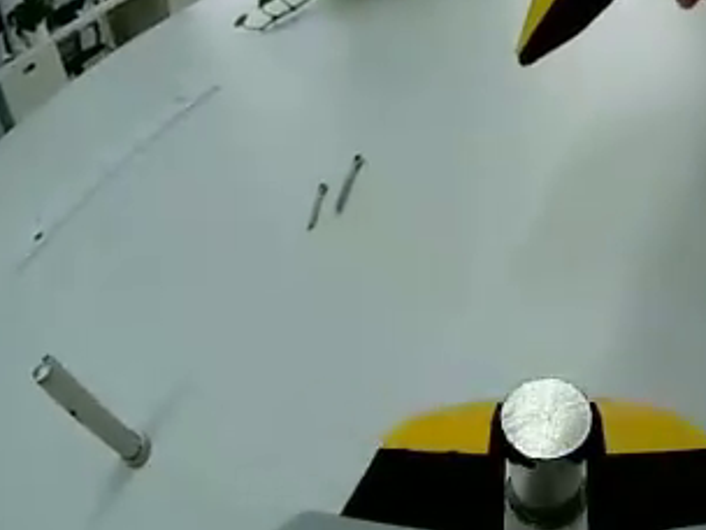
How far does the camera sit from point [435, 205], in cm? 25.9 centimeters
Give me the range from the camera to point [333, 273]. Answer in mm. 247 millimeters
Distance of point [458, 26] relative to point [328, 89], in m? 0.165 meters
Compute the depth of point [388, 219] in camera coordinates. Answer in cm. 26.3 centimeters
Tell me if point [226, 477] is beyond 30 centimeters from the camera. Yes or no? No
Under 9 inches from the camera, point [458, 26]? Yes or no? No
